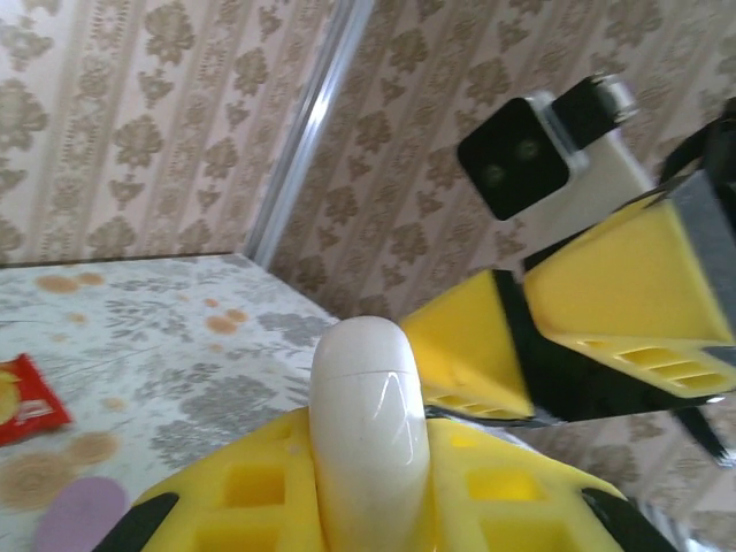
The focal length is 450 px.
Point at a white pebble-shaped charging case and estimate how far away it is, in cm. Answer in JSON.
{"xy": [366, 403], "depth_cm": 7.1}
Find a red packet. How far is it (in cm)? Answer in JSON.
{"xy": [23, 397], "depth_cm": 32.4}
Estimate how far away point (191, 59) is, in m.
0.559
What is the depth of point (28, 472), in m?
0.294
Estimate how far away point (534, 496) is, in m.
0.066
